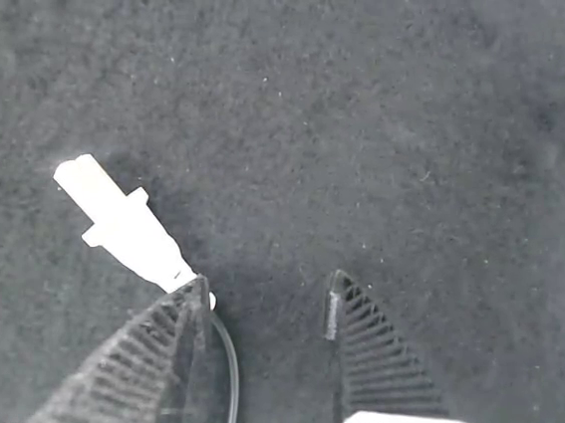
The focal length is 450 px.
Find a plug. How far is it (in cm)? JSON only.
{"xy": [123, 229], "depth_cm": 12.0}
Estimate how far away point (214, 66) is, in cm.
12.9
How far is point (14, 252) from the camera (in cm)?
12.6
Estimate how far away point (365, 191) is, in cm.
13.4
